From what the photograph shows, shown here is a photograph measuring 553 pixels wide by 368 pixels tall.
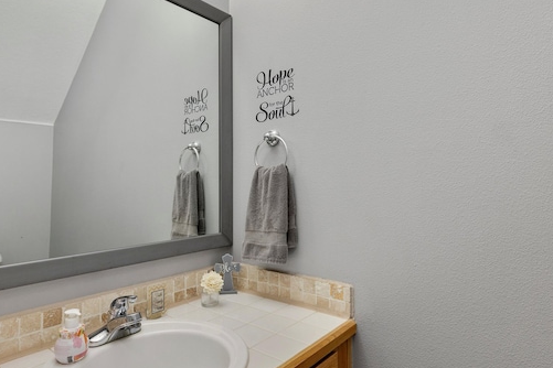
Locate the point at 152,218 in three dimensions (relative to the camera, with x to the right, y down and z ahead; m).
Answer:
(-0.47, 0.13, 1.22)

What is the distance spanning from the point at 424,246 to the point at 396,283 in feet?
0.48

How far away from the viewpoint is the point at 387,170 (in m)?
1.03

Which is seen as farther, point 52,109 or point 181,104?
point 181,104

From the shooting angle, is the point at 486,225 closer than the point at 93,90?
Yes

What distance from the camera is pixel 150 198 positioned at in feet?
4.03

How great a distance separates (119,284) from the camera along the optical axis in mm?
1086

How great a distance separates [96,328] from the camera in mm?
999

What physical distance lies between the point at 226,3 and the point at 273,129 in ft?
2.17

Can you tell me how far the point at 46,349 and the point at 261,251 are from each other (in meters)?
0.71

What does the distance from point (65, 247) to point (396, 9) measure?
4.01ft

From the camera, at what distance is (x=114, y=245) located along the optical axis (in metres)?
1.08

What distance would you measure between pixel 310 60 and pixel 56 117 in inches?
33.7

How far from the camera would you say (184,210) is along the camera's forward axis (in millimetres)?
1316

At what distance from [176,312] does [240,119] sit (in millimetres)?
811

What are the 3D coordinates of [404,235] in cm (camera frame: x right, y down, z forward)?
(38, 15, 100)

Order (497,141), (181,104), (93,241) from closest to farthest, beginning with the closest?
(497,141)
(93,241)
(181,104)

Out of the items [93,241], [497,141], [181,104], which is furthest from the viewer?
[181,104]

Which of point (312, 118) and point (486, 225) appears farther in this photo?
point (312, 118)

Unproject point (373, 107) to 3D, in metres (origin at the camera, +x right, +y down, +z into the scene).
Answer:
(0.30, -0.24, 1.06)

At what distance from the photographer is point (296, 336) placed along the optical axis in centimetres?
98

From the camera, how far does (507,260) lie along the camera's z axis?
84 cm

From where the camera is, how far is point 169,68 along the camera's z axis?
51.8 inches
